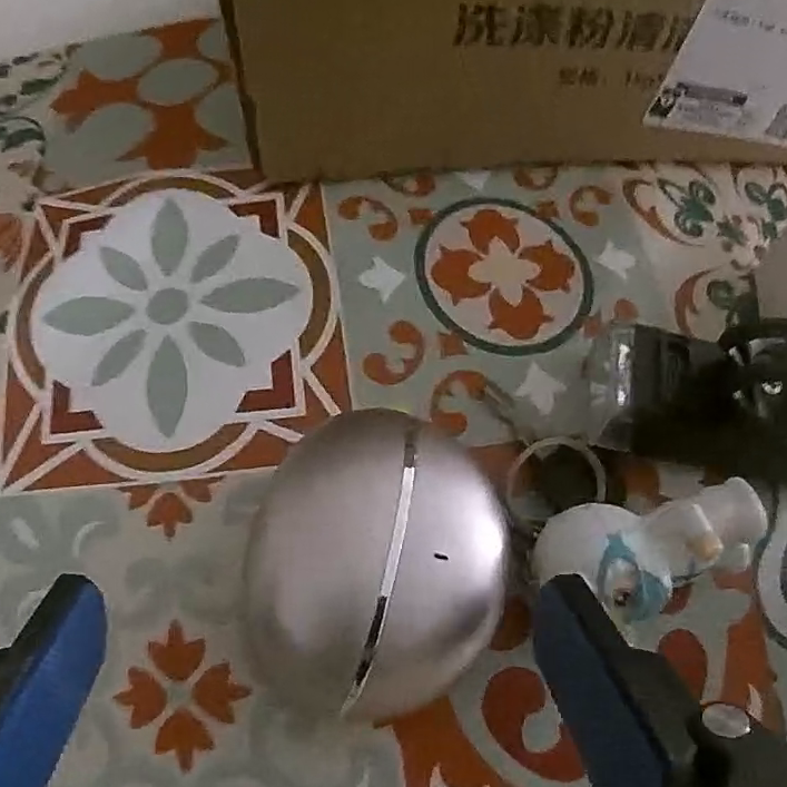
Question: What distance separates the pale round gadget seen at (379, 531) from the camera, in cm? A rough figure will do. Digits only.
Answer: 12

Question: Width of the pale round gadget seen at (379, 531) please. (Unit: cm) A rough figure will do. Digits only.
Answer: 5

